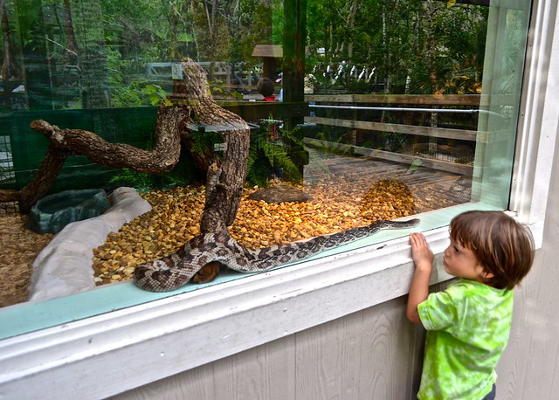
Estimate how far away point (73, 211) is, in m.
1.993
